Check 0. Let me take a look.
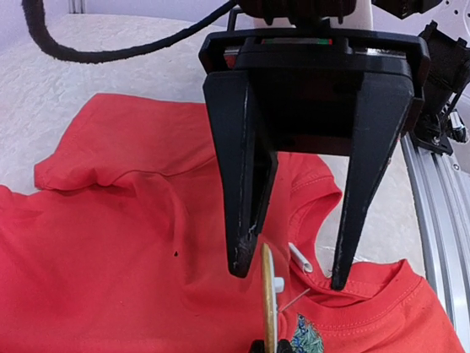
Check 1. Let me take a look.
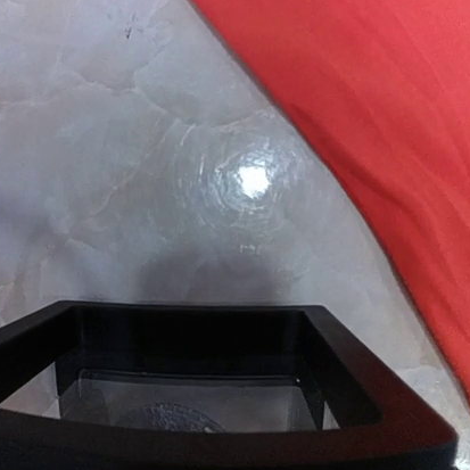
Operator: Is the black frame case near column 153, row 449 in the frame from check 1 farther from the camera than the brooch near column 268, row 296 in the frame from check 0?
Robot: no
